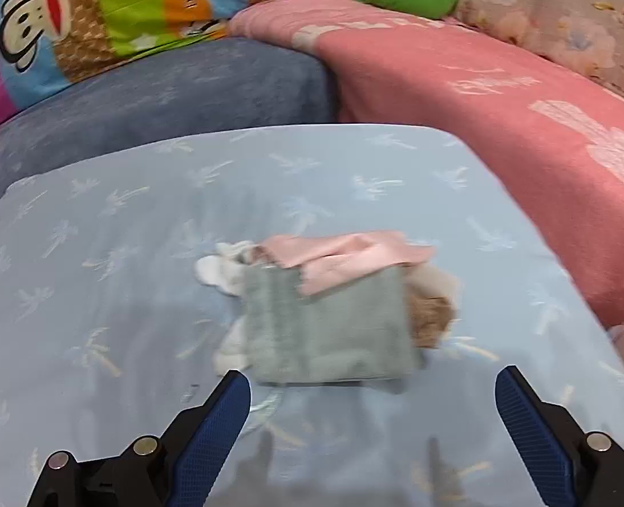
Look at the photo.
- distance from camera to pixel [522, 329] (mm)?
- It's about 217 millimeters away.
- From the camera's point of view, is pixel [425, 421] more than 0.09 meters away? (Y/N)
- Y
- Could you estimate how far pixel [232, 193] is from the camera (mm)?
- Looks like 313 millimeters.
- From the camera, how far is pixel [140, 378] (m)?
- I'd estimate 0.194 meters.
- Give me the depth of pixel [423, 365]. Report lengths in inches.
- Looks like 7.9 inches.
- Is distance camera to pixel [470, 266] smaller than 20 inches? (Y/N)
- Y
